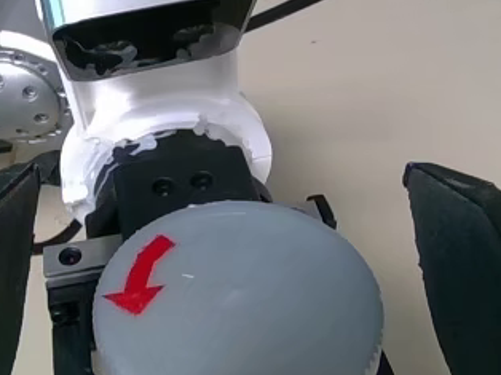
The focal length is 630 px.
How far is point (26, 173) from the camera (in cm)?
11.7
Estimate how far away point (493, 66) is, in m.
0.44
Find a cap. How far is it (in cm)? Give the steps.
Location: (238, 310)
Edges: (93, 326), (382, 326)
Apparent span = 382 − 93 = 289 px
Actual span ≈ 4.6 cm
Distance from the camera = focal length × actual span ÷ apparent span = 630 × 4.6 ÷ 289 = 10.0 cm
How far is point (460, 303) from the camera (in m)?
0.10
